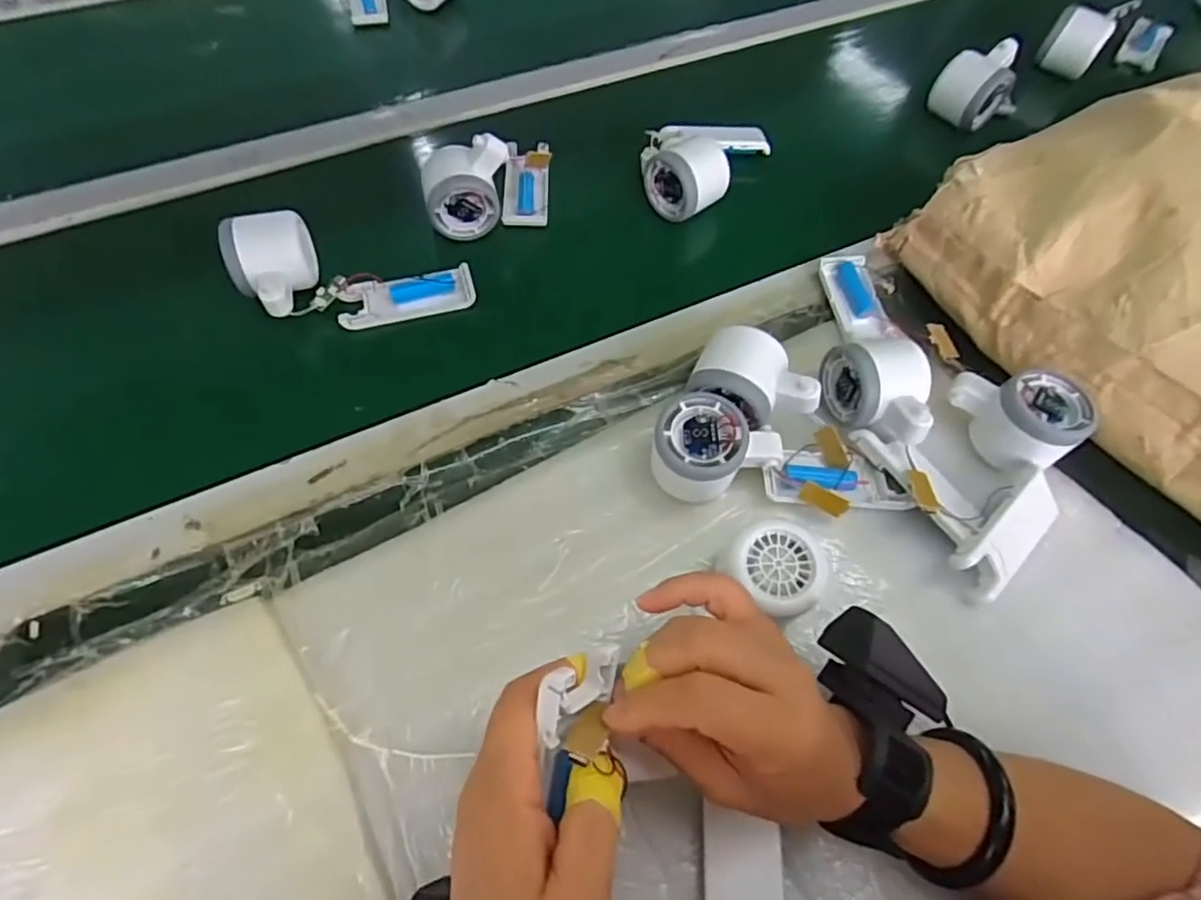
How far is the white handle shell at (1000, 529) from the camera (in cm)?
40.5
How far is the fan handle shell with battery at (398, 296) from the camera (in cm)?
50.0
